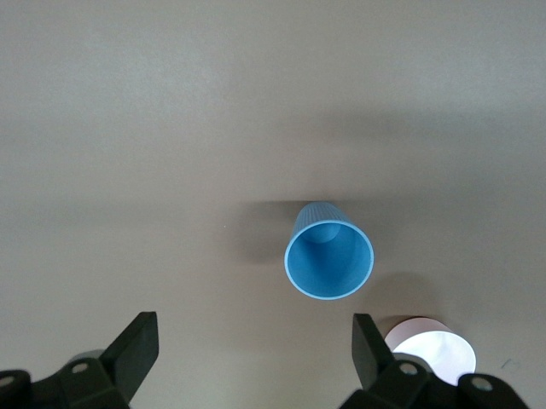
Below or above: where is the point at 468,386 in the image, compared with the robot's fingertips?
below
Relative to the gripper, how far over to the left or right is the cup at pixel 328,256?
7.1 cm to the right
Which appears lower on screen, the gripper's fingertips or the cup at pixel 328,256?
the gripper's fingertips
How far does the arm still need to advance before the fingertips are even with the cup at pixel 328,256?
21.4 cm
